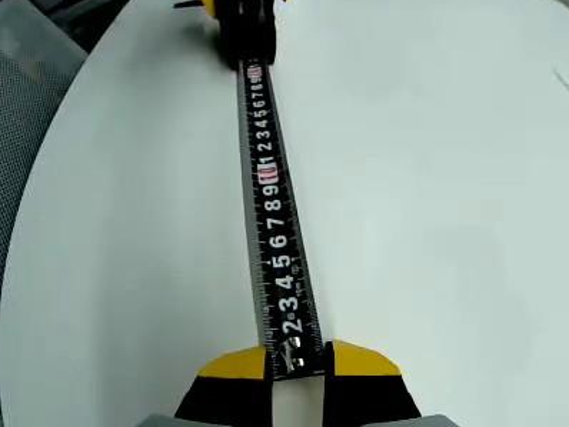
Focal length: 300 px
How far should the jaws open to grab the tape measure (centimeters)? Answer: 2.5cm
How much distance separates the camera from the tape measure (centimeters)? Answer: 12.5cm
